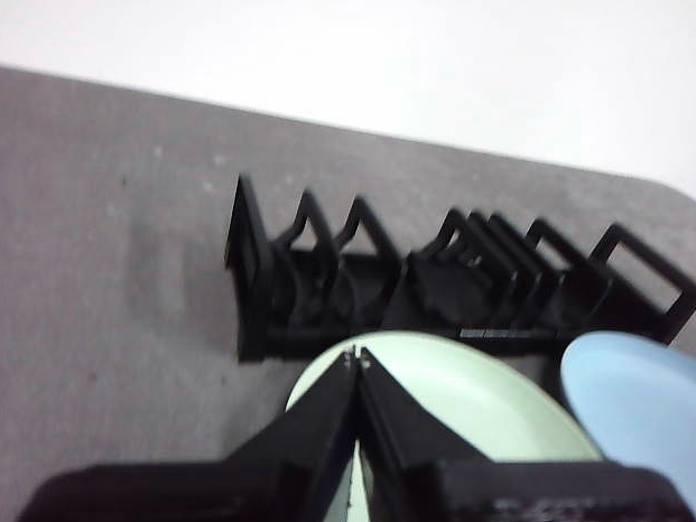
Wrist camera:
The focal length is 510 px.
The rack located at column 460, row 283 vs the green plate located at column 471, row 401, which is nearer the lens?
the green plate
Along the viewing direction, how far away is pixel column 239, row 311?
37.3 cm
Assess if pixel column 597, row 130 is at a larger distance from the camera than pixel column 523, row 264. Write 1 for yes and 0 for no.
1
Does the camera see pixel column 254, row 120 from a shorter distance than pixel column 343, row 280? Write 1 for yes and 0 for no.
0
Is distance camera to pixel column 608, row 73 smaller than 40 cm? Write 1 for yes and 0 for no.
0
